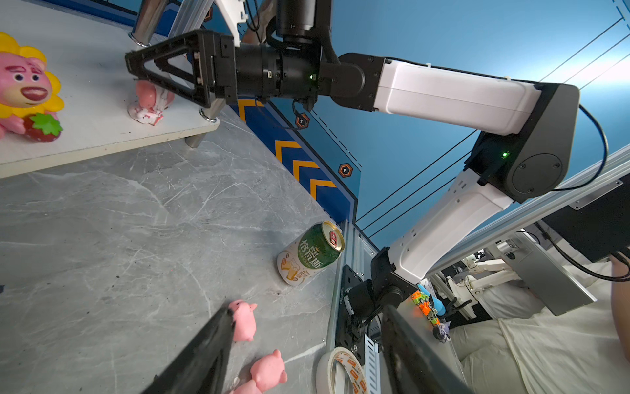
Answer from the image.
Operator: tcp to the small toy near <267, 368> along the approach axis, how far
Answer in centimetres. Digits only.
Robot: 8.3
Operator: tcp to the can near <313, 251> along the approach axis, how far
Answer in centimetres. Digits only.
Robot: 20.8
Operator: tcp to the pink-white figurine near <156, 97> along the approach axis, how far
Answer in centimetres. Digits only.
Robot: 22.1
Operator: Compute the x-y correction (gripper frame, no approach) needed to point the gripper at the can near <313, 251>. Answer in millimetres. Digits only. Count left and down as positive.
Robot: [-14, 142]
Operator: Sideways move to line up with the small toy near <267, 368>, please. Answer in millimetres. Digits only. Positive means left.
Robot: 43
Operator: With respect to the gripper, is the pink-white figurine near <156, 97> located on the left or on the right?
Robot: left
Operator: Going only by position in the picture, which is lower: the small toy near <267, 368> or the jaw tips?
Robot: the small toy near <267, 368>
